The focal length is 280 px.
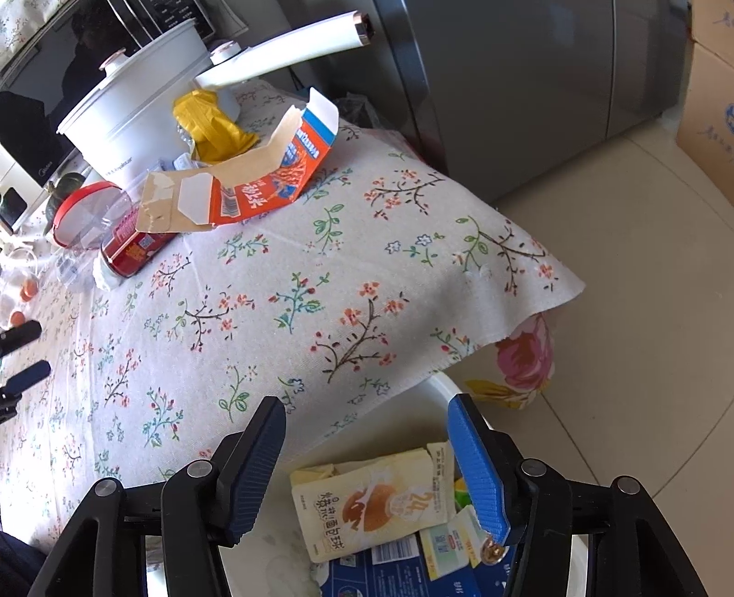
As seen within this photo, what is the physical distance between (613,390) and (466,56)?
478mm

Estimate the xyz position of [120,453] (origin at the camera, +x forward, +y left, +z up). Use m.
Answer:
(0.182, 0.194, -0.116)

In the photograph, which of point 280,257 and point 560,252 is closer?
point 280,257

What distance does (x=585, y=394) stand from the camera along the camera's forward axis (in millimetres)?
358

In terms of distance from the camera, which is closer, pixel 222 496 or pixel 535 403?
pixel 222 496

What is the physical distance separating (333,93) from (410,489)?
2.571 ft

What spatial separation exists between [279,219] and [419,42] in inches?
10.06

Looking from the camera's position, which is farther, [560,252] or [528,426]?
[560,252]

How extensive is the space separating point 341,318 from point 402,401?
0.300 feet

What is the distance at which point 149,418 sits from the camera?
189mm

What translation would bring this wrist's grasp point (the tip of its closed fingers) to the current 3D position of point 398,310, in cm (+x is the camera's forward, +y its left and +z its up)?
(5.2, -1.7, 3.5)

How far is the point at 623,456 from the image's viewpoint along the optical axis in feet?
0.991

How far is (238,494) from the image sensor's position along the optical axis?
2.54 inches

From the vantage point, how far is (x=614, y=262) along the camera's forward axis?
42.5 cm

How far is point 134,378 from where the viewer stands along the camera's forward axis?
213mm

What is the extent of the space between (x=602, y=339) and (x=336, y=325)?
16.39 inches

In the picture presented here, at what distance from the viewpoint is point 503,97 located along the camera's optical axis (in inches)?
13.55

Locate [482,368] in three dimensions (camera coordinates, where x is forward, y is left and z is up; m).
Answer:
(0.244, -0.093, -0.049)

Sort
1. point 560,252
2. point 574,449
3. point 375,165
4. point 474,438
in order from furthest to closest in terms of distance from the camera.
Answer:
point 560,252 > point 574,449 > point 375,165 > point 474,438

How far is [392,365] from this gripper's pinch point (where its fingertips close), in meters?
0.064

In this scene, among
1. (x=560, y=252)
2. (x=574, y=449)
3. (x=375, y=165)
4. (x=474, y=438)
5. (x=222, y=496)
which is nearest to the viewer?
(x=222, y=496)

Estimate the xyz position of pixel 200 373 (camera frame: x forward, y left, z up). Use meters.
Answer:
(0.195, 0.112, -0.044)

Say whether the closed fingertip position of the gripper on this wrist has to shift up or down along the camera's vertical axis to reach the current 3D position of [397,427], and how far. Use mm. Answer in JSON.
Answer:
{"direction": "down", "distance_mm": 66}

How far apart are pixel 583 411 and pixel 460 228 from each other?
1.123 feet

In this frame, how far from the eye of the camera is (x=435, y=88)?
1.029 feet

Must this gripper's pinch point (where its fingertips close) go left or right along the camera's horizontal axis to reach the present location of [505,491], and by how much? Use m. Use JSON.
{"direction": "right", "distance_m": 0.033}

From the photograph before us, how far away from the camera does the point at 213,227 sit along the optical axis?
236mm
